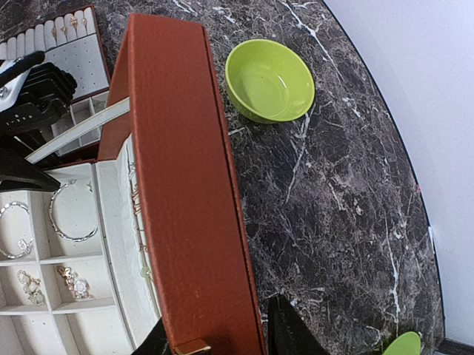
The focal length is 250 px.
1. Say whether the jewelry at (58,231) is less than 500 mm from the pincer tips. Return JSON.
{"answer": true}
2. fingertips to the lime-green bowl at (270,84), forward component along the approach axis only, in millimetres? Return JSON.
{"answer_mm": 281}
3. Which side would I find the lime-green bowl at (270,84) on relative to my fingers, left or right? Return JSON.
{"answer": "right"}
